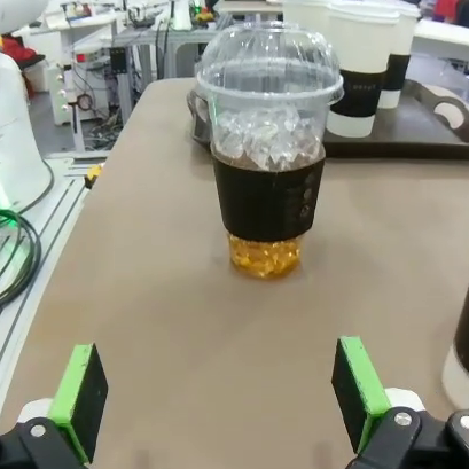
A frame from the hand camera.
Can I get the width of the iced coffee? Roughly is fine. 7 cm
